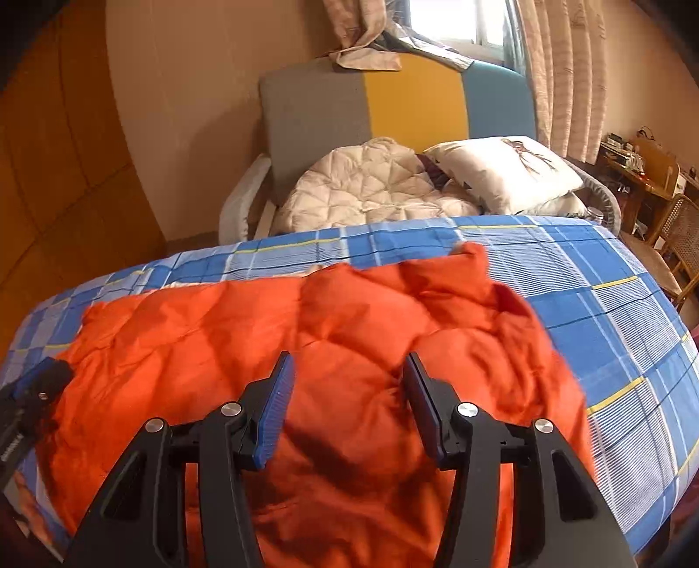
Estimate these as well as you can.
The image puts the spot at <448, 248> at a depth of 35.1 centimetres.
The distance from the camera to the pillow at <507, 171> comes out to 56.8 centimetres.
The image puts the cream cushion at <363, 188> at a depth of 74.1 centimetres.
The camera depth at the spot at <284, 266> is 35.6 centimetres.
